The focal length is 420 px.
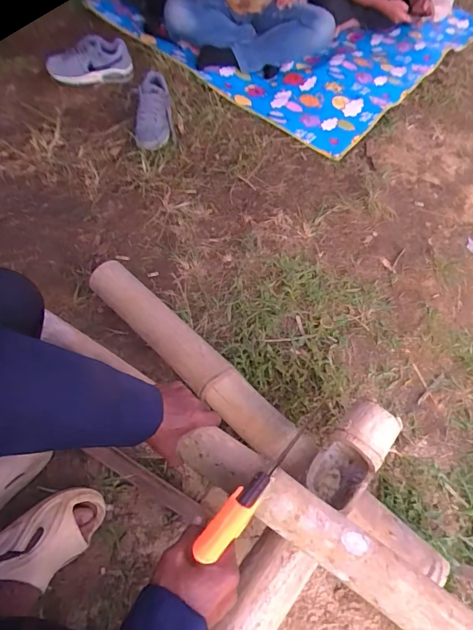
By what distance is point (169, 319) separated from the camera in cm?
84.4

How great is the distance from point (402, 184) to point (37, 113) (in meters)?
1.169

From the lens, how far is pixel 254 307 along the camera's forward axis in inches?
39.81

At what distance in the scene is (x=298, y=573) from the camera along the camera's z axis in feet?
1.928

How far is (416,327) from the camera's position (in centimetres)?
103.8

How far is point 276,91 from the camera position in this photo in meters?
1.623

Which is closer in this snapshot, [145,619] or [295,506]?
[145,619]

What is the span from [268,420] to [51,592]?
17.32 inches

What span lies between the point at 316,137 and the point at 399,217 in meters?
0.409

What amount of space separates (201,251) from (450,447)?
29.16 inches

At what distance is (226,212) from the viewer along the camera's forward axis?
1.178 meters

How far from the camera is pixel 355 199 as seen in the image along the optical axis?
4.008ft

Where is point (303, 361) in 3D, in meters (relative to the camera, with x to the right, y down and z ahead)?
(0.152, 0.105, 0.942)

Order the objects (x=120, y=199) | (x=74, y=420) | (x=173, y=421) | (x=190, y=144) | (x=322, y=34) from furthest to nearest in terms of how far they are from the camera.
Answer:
(x=322, y=34), (x=190, y=144), (x=120, y=199), (x=173, y=421), (x=74, y=420)

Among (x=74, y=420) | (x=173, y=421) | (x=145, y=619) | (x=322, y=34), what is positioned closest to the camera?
(x=145, y=619)

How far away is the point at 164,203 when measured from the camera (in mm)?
1202

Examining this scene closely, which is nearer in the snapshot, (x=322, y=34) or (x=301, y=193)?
(x=301, y=193)

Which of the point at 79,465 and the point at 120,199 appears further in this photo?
the point at 120,199

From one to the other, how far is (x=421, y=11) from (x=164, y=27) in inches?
45.57

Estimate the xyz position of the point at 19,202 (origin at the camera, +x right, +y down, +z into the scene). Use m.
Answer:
(-0.581, -0.303, 1.120)

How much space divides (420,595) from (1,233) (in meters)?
1.117

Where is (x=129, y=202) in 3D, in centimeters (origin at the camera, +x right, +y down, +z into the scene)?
(-29.9, -31.6, 117.1)

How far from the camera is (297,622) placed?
0.683m
